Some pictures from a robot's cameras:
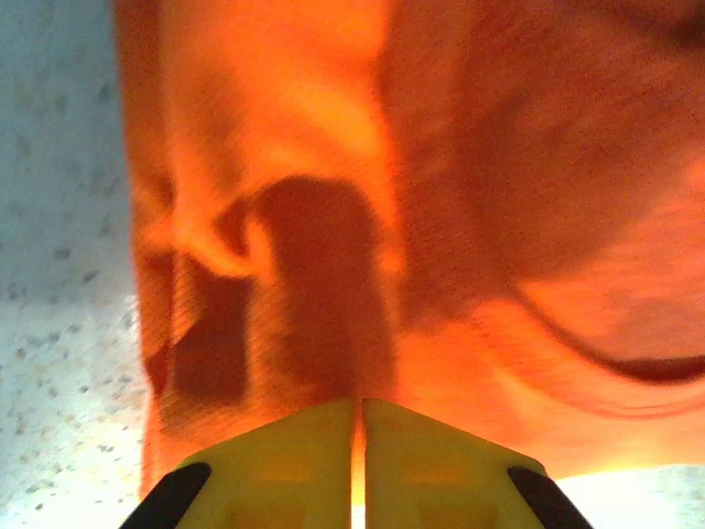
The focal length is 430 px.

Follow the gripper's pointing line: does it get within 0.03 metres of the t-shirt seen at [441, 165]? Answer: no
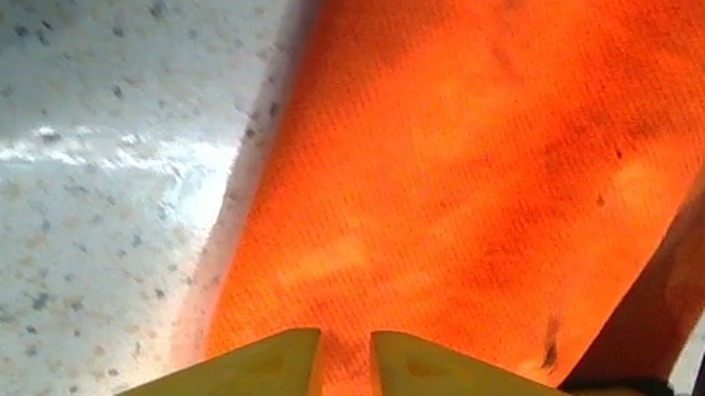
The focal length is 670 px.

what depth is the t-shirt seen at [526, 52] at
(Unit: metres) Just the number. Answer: 0.147
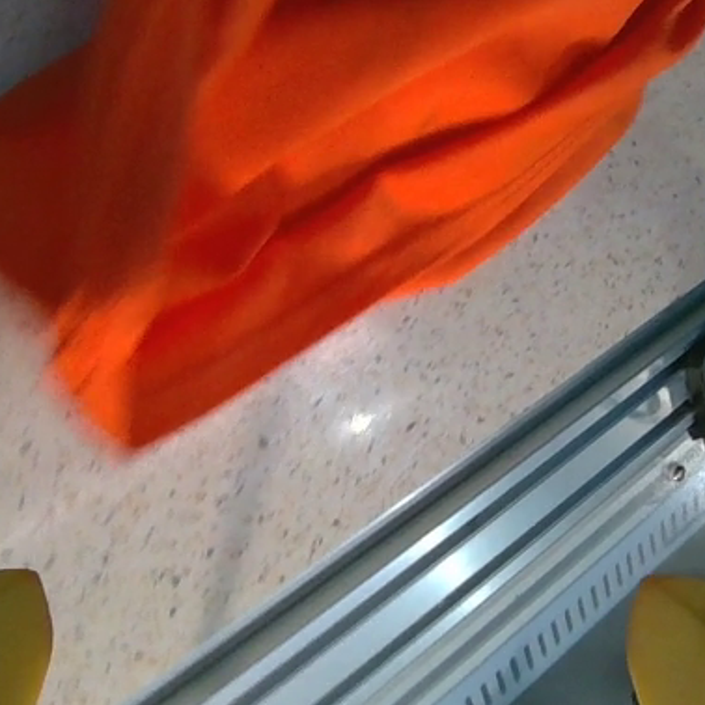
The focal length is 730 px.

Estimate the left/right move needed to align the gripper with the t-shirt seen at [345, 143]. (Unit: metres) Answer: right: 0.002
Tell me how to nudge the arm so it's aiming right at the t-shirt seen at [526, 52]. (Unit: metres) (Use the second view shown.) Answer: right: 0.039, up: 0.019
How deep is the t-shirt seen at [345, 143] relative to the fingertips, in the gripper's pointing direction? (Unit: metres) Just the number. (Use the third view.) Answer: 0.198
